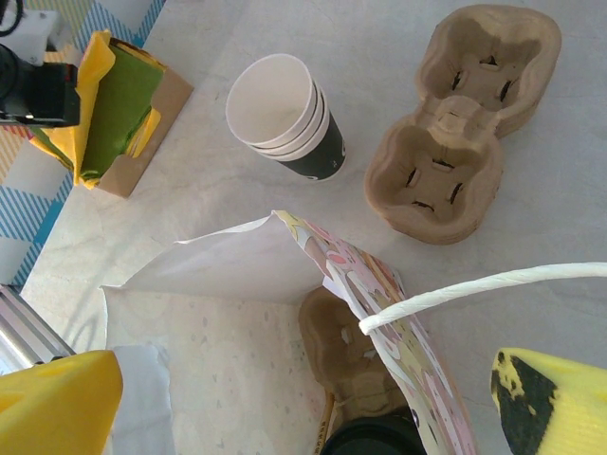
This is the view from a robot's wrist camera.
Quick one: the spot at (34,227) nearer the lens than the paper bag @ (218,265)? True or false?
false
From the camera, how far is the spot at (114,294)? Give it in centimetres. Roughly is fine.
20 cm
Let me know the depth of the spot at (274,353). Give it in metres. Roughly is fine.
0.34 m
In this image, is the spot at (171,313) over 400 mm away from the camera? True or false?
false
